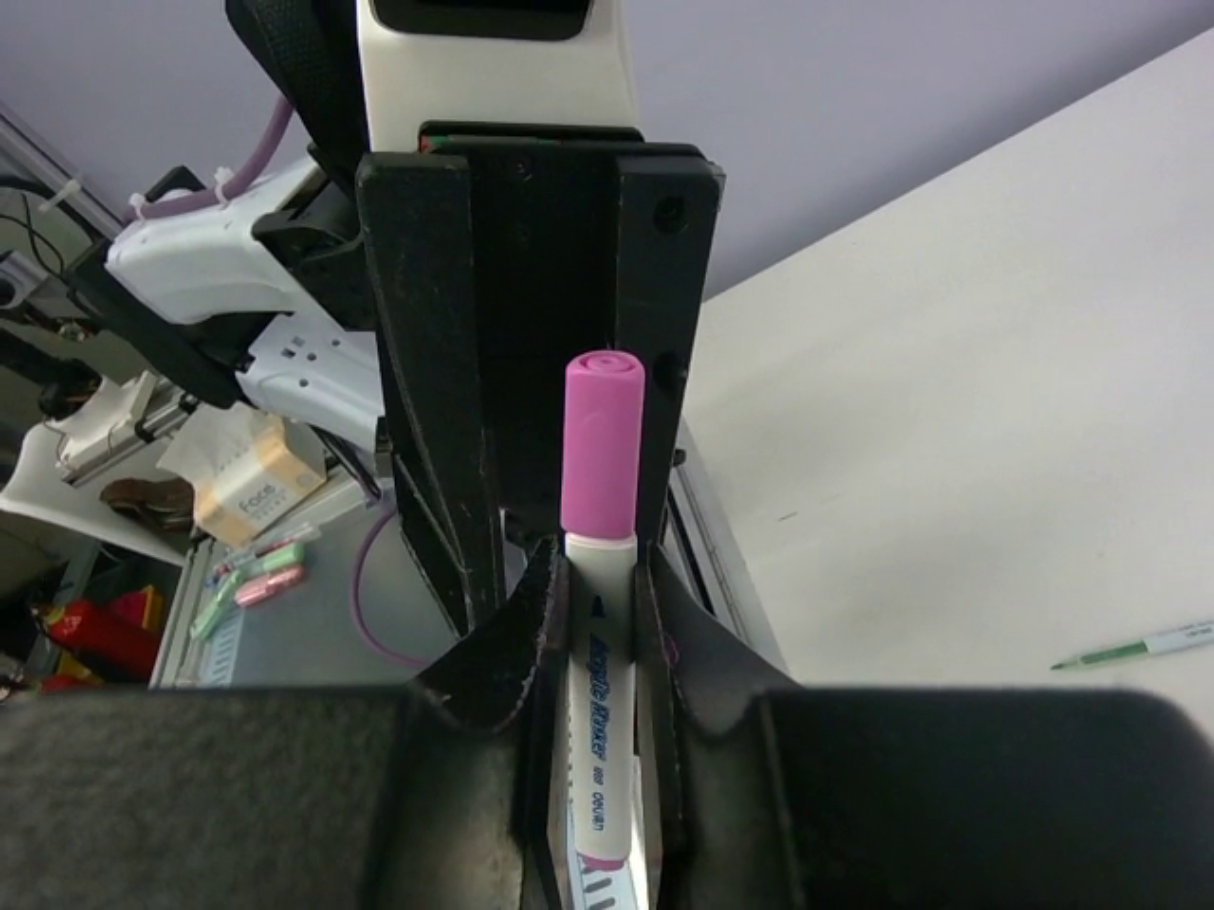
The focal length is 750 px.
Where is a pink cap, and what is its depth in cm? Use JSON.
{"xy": [604, 380], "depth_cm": 11.4}
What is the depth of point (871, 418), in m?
0.561
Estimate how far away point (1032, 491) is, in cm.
46.7
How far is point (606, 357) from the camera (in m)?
0.120
